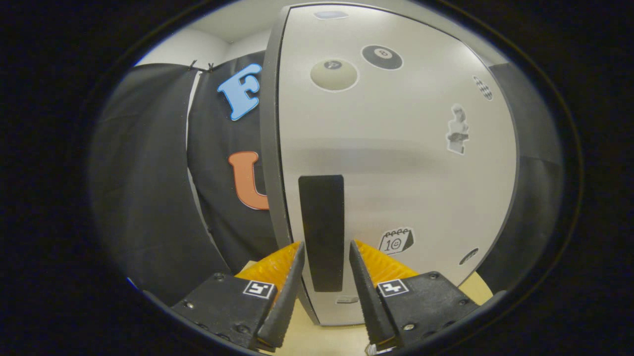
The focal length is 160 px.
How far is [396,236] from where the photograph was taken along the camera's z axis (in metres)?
0.144

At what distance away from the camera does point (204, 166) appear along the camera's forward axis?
63.9 centimetres

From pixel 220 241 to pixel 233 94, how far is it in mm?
901

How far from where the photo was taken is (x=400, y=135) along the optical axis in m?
0.120

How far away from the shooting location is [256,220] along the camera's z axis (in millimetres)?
671

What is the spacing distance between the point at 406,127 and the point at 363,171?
0.196 feet

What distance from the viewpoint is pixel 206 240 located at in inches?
26.32

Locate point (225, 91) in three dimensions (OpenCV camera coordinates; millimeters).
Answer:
(-521, -570, 611)

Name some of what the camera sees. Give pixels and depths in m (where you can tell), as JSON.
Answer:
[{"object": "calendar sticker", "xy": [396, 241], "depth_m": 0.145}, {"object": "eight ball", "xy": [382, 57]}, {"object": "handle", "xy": [322, 227], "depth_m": 0.143}, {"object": "pale ball", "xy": [334, 75]}, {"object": "cabinet door", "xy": [396, 163], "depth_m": 0.126}, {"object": "small figure sticker", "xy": [458, 129]}]

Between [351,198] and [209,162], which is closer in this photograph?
[351,198]

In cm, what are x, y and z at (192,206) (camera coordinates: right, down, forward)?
(-66.0, 13.2, 62.3)

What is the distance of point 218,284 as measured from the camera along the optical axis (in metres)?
0.055

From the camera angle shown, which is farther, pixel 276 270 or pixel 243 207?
pixel 243 207

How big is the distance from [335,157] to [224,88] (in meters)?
0.926

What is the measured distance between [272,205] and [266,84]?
0.128 metres

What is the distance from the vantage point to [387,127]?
0.119 metres

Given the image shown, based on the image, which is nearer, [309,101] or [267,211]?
[309,101]

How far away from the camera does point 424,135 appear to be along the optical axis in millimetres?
118
